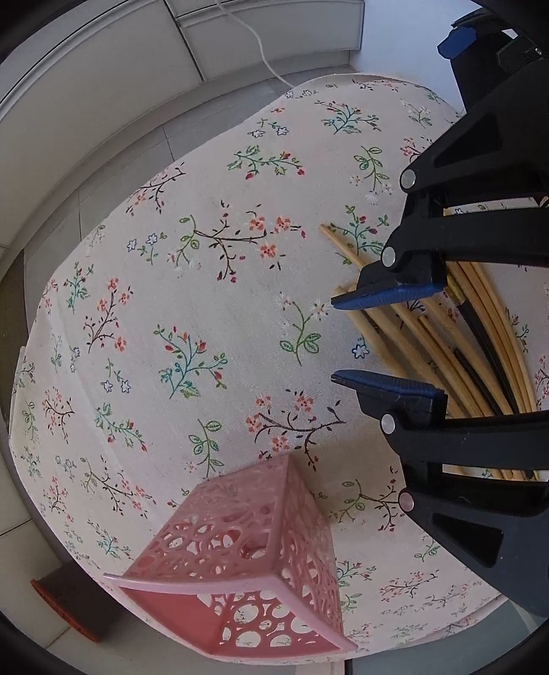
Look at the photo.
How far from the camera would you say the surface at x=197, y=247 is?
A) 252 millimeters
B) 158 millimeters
B
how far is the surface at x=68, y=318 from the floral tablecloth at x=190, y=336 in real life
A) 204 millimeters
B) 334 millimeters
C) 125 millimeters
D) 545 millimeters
C
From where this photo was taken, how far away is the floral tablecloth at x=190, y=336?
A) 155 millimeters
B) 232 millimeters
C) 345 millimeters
A
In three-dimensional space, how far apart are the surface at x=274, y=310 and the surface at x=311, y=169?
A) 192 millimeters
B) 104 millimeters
B
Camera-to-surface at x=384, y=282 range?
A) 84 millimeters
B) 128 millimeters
A
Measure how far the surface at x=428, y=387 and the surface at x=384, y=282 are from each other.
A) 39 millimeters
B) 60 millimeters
A
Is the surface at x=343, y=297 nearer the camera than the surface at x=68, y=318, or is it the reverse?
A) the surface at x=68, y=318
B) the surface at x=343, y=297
B
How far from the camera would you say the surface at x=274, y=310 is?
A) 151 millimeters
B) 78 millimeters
A
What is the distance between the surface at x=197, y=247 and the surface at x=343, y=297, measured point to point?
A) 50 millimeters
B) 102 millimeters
B
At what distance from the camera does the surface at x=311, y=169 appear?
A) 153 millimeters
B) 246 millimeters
A
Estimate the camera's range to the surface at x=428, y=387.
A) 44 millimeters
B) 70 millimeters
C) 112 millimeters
B
